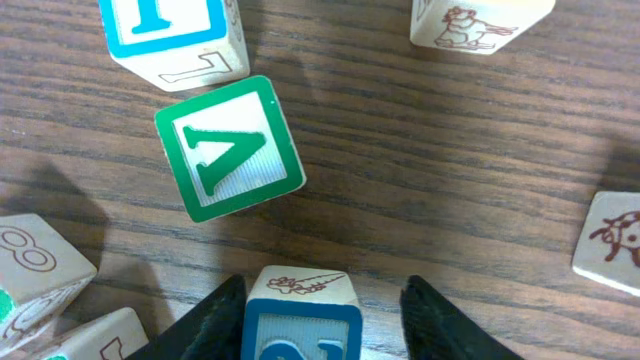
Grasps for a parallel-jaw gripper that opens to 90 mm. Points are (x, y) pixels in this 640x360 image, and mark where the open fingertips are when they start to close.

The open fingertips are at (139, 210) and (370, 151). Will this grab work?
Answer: Yes

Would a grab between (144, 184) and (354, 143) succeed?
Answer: Yes

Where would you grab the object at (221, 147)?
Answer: [[168, 185], [327, 126]]

